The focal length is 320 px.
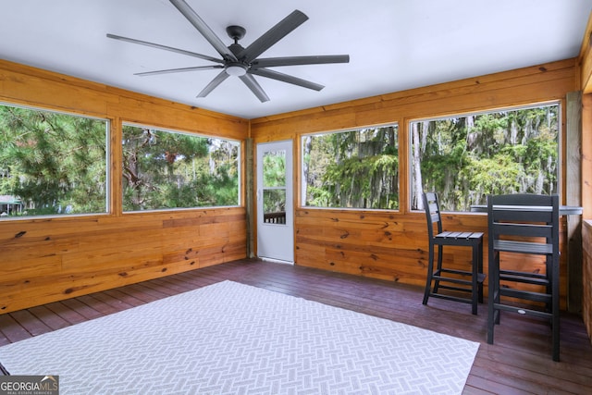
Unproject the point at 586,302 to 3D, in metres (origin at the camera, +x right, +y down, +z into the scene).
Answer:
(2.36, 0.85, 2.57)

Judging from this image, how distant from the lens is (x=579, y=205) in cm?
293

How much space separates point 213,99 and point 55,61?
1.73m

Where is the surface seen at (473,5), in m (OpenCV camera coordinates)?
(1.21, -1.31, 2.15)

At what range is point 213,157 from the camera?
5074 mm

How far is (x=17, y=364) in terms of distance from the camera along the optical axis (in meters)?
2.05

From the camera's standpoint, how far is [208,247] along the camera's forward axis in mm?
4875

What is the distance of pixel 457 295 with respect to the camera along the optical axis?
3.45m

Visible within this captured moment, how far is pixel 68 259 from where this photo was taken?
341cm

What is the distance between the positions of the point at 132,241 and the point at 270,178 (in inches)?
89.6

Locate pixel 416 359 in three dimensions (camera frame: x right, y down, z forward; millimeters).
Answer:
(809, 1085, 2121)

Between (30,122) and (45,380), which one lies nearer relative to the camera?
(45,380)

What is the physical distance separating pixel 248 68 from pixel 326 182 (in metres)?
2.57

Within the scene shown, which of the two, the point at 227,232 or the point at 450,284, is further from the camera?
the point at 227,232

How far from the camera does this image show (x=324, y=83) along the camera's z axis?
369 cm

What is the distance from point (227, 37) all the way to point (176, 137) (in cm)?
234

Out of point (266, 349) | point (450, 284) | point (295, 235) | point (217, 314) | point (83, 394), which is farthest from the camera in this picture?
point (295, 235)

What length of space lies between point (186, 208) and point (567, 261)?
450 cm

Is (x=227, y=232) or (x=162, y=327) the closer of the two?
(x=162, y=327)

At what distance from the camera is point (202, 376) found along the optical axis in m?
1.96

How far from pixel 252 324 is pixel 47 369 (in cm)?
139

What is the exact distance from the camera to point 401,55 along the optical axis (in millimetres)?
2932

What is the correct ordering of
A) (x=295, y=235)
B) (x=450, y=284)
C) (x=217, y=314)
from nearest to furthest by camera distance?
(x=217, y=314)
(x=450, y=284)
(x=295, y=235)
